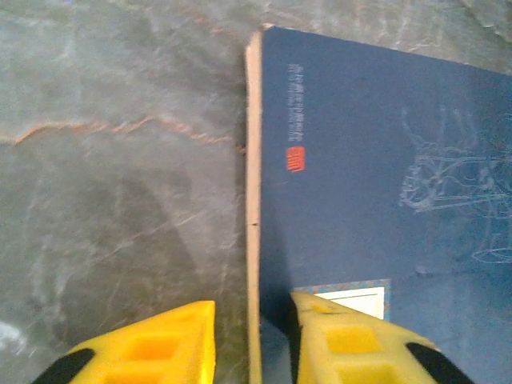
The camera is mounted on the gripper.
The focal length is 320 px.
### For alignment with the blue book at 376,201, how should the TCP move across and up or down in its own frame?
Right by 4.0 cm and up by 2.3 cm

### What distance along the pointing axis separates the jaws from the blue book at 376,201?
2.6 cm

